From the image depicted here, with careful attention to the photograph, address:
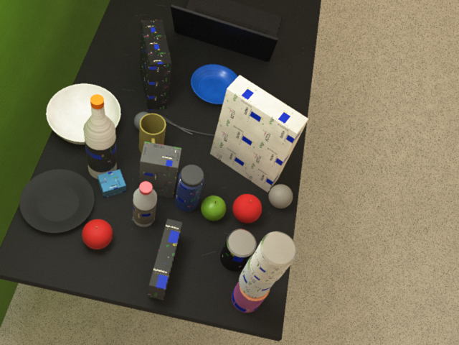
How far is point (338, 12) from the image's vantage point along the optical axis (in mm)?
3087

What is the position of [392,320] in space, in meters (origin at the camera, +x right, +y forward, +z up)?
(0.690, 2.158, -0.626)

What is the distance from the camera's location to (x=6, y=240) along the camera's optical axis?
1.254m

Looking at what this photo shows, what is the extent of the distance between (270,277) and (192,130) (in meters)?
0.602

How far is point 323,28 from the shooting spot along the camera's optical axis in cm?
299.3

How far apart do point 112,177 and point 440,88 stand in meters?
2.229

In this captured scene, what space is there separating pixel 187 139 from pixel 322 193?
1099 mm

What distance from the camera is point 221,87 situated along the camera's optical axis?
5.281 feet

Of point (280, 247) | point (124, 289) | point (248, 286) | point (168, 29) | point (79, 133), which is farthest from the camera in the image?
point (168, 29)

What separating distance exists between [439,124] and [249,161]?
176.8 cm

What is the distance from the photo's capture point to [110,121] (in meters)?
1.224

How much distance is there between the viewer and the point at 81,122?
1.456 meters

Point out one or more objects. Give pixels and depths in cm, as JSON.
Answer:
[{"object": "ball", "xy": [280, 196], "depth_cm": 137.9}, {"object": "can", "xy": [237, 249], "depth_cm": 122.7}]

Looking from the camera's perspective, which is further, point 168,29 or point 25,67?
point 168,29

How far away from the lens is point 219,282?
1.293 meters

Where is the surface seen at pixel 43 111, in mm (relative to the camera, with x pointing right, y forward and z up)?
(-650, 1781, 214)

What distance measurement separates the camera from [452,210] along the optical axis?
249.6 centimetres

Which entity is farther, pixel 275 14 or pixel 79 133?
pixel 275 14
